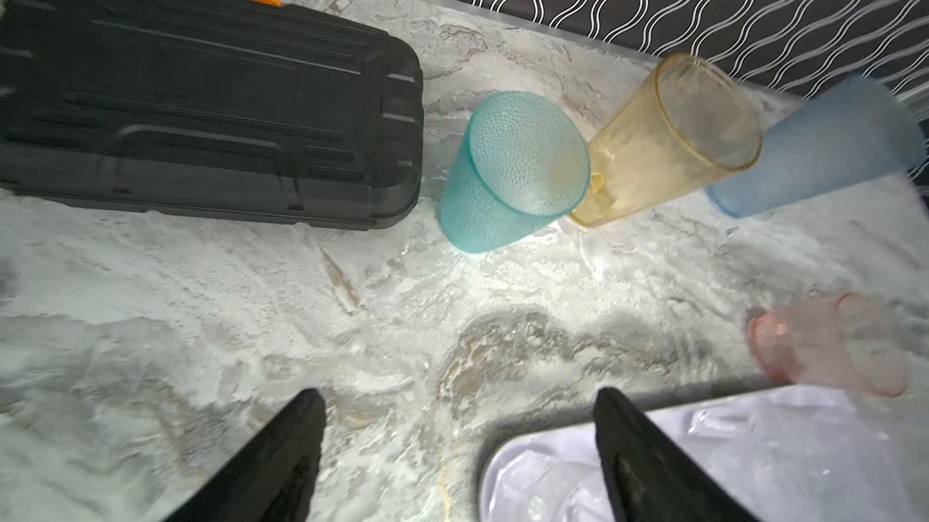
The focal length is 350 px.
Along where the gripper points, the separation between its tips and the black case at x=164, y=94 is 15 cm.
The horizontal offset in the image from the tool tip to the black case at x=164, y=94 is 17 cm to the left.
Relative to where the jaws point in the wrist view, the black case at x=164, y=94 is 5 cm up.
